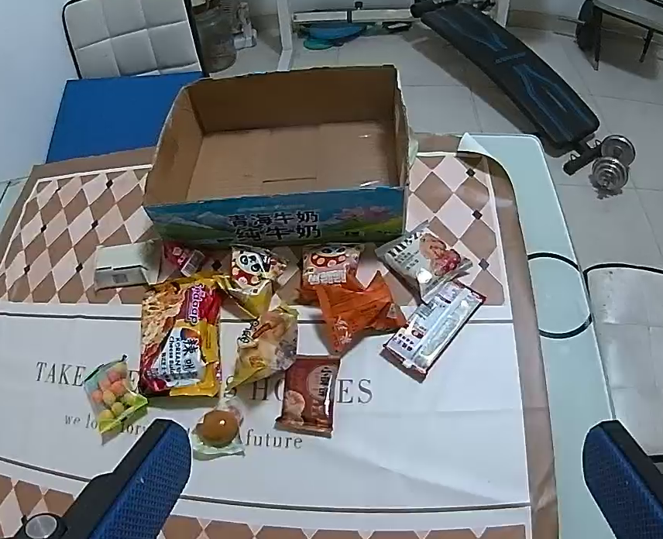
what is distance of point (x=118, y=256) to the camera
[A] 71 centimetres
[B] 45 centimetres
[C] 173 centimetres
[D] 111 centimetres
A
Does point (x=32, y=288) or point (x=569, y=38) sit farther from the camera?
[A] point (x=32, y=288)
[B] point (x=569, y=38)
B
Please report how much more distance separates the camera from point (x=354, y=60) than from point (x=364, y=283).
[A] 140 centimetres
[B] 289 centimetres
A
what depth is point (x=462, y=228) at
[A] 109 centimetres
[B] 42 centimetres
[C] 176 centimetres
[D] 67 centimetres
D
